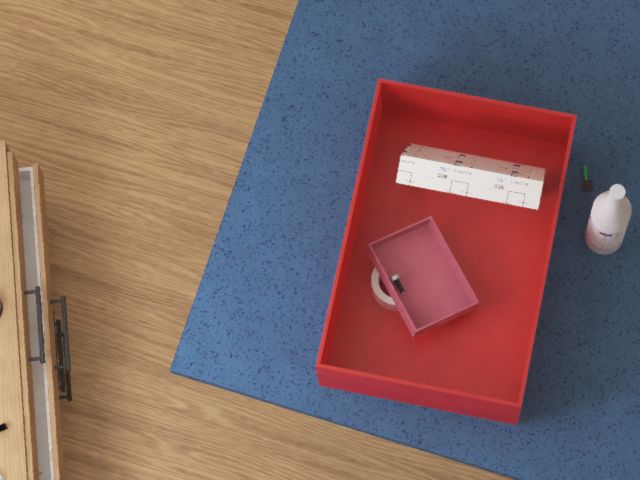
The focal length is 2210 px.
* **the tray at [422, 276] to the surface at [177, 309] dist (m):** 1.0
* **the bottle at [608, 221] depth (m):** 4.3
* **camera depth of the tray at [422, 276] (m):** 4.4
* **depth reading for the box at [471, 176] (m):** 4.3
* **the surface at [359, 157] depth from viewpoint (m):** 4.5
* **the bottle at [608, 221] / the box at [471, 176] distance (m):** 0.3
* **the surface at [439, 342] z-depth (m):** 4.4
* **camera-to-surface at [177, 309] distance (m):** 5.2
